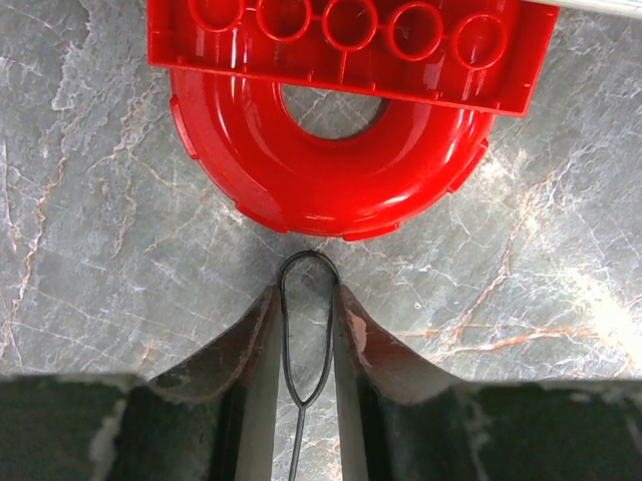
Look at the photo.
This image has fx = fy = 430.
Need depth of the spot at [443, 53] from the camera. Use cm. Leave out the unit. 10.7
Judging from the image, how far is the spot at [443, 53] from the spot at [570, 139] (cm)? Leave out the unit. 5.7
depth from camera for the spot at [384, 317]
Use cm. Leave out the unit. 15.6
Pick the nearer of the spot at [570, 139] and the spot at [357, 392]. spot at [357, 392]
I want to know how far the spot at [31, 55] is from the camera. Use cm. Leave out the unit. 12.3
